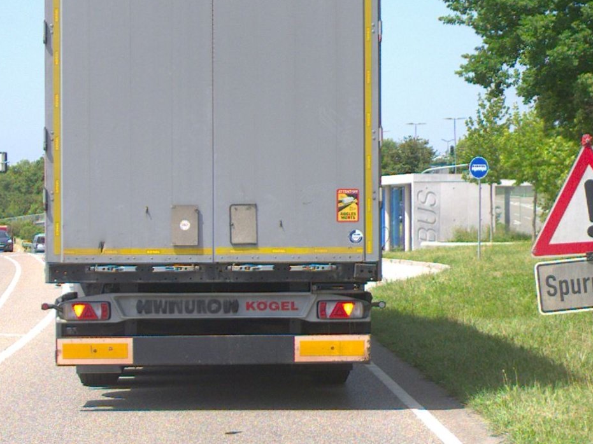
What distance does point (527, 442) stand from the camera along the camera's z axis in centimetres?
1410

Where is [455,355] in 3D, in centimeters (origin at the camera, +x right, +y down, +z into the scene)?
(155, 130, 2136)

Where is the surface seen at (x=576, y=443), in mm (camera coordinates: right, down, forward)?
(1725, 1355, 13472)

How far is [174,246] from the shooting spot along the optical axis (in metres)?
15.9

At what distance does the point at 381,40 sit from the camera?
1564 cm

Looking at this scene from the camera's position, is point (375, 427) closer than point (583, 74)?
Yes

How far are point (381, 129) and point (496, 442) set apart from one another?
8.55 ft

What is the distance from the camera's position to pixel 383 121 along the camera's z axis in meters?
15.6

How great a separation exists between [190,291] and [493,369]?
2.77 metres

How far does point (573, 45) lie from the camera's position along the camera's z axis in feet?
140

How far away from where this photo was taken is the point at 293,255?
52.5ft

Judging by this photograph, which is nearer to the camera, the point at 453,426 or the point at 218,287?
the point at 453,426

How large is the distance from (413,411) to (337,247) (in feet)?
4.54

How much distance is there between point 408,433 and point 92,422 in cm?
231

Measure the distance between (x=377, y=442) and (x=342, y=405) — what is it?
225 centimetres

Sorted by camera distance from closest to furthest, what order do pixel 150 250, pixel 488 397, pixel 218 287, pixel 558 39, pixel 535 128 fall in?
pixel 150 250 < pixel 488 397 < pixel 218 287 < pixel 558 39 < pixel 535 128

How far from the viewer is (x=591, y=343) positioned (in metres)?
22.7

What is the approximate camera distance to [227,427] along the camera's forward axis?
15083 mm

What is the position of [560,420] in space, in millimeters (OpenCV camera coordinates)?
(1788, 1343, 14827)

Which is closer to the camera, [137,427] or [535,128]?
[137,427]

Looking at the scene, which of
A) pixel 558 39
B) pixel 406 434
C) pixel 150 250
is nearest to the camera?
pixel 406 434

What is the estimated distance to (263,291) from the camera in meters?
19.5

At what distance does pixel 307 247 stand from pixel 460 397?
2.42 metres
